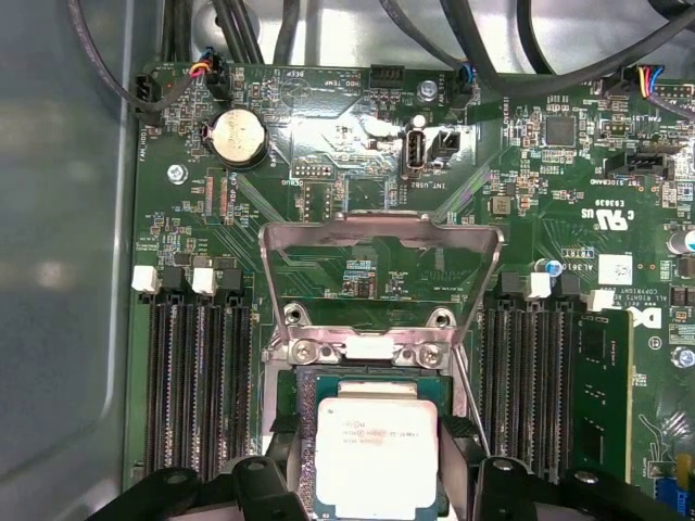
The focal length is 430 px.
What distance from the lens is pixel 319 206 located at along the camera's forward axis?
0.166 metres

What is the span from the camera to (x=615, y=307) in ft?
0.541

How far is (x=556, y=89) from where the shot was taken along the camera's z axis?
16.0 centimetres

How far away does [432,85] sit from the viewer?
0.166m

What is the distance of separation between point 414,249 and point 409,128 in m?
0.045

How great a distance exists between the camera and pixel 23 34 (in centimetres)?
11.2

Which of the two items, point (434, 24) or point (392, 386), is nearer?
point (392, 386)

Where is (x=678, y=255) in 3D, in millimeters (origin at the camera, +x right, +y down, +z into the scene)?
(130, -4, 166)

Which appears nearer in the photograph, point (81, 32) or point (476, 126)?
point (81, 32)

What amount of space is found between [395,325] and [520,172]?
77 millimetres

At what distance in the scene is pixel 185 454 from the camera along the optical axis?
6.35 inches

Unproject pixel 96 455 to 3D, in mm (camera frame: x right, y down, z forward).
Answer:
(-87, 66, 149)

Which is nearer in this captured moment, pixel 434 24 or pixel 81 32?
pixel 81 32

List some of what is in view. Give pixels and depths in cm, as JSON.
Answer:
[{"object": "motherboard", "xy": [358, 142], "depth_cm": 16.7}, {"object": "cpu", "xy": [375, 457], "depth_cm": 14.7}, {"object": "small white sticker", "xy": [616, 270], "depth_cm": 16.5}]

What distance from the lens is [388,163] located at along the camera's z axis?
167mm

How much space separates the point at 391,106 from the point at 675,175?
11.5cm

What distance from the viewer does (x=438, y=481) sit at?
15.2cm

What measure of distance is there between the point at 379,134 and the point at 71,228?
0.112 m
